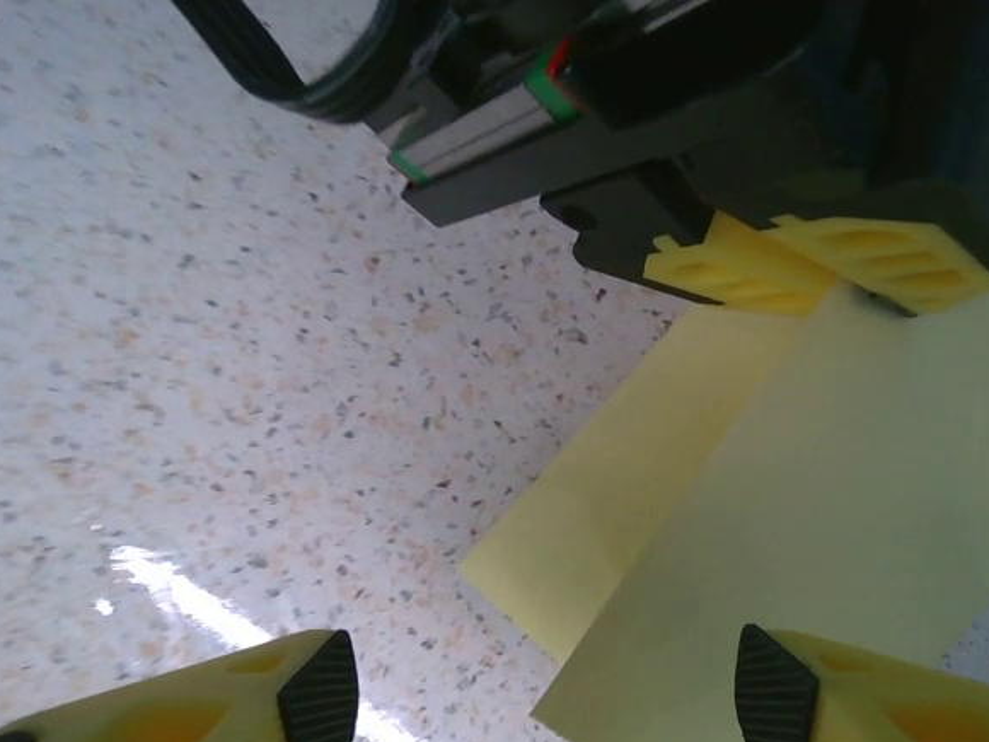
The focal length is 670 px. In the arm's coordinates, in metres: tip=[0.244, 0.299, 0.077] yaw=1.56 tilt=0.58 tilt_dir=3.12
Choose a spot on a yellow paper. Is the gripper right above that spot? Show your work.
Yellow paper: pixel (553, 562)
Where the gripper would land: (546, 594)
Offset right in the picture: about 0.002 m
Offset up in the picture: about 0.008 m
Picture right, in the arm's axes = (cos(yaw), sin(yaw)) = (cos(1.56), sin(1.56)) = (0.011, 1.000)
Picture up, in the arm's axes = (-sin(yaw), cos(yaw)) = (-1.000, 0.011)
Move = offset right * picture right + offset up * picture up = 0.002 * (0.011, 1.000) + 0.008 * (-1.000, 0.011) = (-0.008, 0.002) m
Target = tip + move = (0.244, 0.299) + (-0.008, 0.002) = (0.236, 0.301) m
Length of the move = sqrt((-0.008)^2 + 0.002^2) = 0.008 m
Lined up (within 0.02 m)? 0.008 < 0.02, so yes
